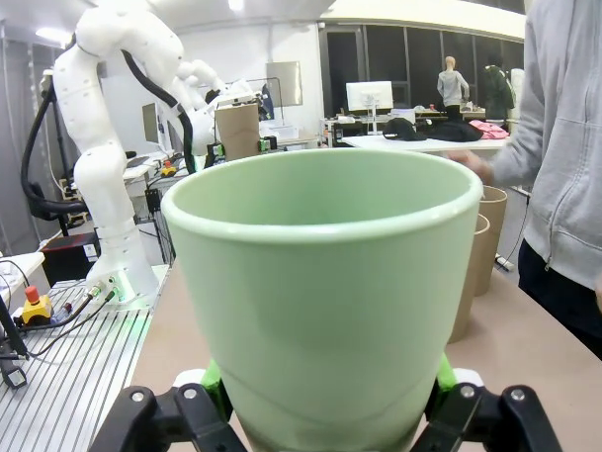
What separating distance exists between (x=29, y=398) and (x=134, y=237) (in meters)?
0.49

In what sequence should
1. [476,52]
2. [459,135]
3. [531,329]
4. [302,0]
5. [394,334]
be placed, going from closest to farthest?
[394,334], [531,329], [459,135], [302,0], [476,52]

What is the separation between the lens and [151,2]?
377.3 centimetres

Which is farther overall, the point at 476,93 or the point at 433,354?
the point at 476,93

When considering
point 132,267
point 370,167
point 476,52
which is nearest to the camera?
point 370,167

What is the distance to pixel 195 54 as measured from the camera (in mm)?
5046

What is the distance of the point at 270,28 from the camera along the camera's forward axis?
16.549 ft

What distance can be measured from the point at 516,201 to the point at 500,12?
13.421 ft

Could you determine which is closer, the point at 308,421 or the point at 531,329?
the point at 308,421

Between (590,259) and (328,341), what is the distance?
0.64m

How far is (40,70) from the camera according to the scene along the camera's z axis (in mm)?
3539

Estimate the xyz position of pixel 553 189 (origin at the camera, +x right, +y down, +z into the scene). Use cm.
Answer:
(47.6, -7.3, 55.4)

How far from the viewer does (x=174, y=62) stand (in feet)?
2.42

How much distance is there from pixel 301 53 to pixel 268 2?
104.3 centimetres

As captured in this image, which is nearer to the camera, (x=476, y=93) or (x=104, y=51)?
(x=104, y=51)

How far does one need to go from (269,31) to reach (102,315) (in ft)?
17.70

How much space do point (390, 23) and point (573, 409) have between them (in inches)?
241.80

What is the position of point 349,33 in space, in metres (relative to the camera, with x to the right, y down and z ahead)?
(0.779, -3.148, 5.196)

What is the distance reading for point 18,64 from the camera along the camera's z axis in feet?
9.98

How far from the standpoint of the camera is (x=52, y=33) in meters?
3.41

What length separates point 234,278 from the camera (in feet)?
0.20

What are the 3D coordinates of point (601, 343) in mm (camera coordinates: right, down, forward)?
(561, 215, 467)

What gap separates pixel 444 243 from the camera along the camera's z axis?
6.1cm
